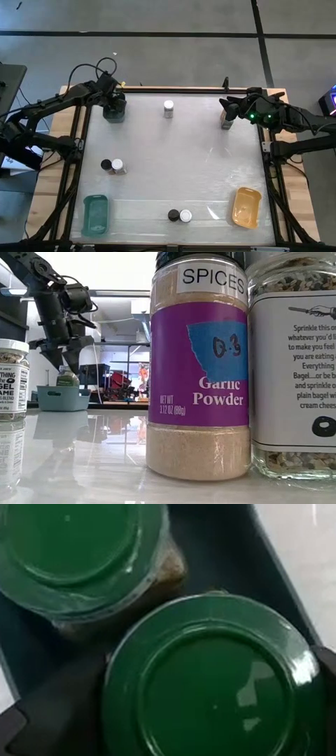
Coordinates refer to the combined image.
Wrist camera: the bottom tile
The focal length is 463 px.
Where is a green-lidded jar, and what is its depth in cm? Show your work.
Location: (212, 705)
Edges: (101, 708), (322, 708)
Apparent span = 322 - 101 = 221 px
Actual span ≈ 4.3 cm
Depth = focal length · actual span / apparent span = 463 · 4.3 / 221 = 9.0 cm
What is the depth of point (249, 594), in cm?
20.5
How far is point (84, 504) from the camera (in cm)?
10.3
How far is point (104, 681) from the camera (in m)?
0.091
